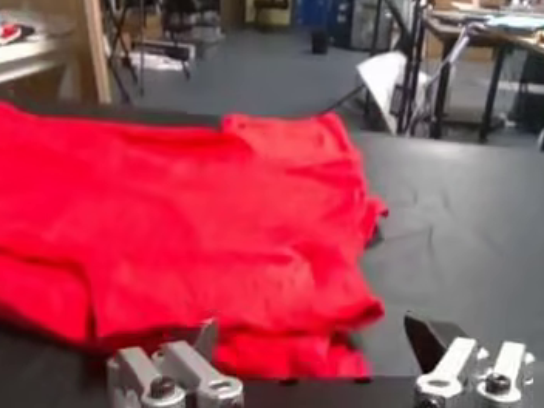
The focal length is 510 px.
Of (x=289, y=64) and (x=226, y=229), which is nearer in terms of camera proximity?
(x=226, y=229)

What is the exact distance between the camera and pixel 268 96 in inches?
155.48

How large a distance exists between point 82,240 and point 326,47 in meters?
5.886

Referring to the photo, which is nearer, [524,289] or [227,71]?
[524,289]

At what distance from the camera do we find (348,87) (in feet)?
14.272

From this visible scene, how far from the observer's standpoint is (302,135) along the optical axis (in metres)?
0.586

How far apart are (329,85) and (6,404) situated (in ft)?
14.154

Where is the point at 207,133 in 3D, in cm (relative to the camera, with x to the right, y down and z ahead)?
(-6.8, -7.6, 55.3)

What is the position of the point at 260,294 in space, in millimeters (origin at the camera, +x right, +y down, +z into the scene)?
(-7, 53, 301)

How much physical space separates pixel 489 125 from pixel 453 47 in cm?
148.4

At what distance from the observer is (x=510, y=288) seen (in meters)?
0.341

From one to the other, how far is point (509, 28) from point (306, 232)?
5.385ft

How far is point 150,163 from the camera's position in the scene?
492 millimetres

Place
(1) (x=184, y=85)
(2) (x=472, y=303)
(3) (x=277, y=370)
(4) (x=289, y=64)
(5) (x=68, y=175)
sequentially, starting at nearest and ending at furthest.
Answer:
(3) (x=277, y=370) < (2) (x=472, y=303) < (5) (x=68, y=175) < (1) (x=184, y=85) < (4) (x=289, y=64)

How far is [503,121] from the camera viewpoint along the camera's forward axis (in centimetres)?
352.1

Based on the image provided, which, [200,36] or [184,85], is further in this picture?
[200,36]

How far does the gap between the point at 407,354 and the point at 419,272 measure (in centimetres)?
8.7

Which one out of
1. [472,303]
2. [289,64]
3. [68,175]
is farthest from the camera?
[289,64]

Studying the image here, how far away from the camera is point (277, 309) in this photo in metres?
0.289

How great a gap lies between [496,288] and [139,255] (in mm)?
241

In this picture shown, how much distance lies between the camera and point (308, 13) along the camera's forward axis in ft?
23.589

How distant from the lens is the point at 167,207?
405mm

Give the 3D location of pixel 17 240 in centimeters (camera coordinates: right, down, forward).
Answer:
(-16.9, 2.4, 34.4)
